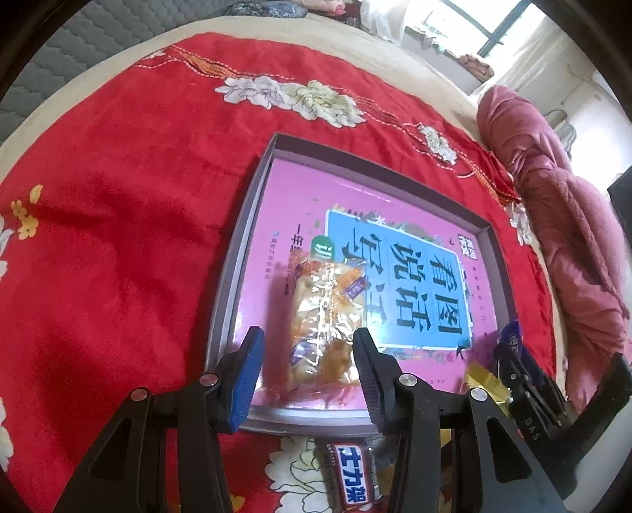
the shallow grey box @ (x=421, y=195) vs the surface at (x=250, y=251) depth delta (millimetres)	77
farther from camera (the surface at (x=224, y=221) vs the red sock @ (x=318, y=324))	No red sock in this image
